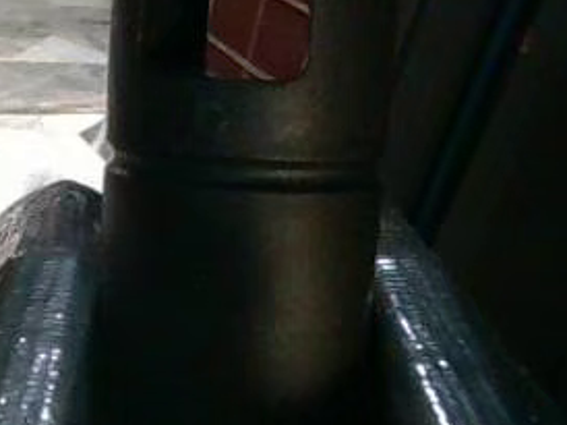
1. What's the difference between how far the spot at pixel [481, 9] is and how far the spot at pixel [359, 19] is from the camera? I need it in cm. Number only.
41.1
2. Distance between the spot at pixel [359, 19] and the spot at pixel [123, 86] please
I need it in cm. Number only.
1.9
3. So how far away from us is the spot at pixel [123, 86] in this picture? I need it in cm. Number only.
6.5
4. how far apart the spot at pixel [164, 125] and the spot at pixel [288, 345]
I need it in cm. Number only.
1.9
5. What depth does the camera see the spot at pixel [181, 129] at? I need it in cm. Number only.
6.2
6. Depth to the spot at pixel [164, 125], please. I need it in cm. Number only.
6.2
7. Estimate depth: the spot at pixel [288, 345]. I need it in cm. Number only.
6.4
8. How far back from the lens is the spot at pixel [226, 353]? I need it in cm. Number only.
6.3
